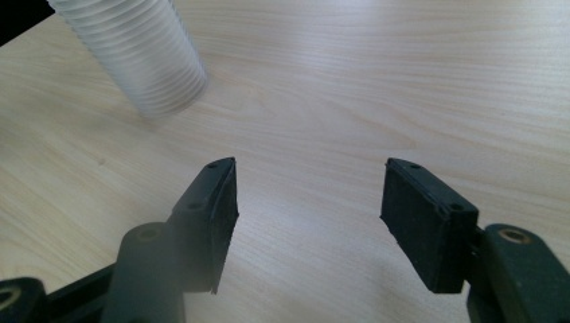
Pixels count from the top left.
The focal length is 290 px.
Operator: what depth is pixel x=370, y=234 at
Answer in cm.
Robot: Roughly 14.2 cm from the viewpoint.
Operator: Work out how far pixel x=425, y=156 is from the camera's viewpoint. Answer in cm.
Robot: Estimated at 16.1 cm.
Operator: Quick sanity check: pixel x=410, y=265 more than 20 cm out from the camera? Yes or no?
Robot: no
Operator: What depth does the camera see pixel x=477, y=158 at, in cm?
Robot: It's roughly 15.3 cm from the lens.
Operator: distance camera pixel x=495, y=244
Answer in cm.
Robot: Maybe 6.1 cm.
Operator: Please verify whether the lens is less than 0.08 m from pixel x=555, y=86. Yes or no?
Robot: no
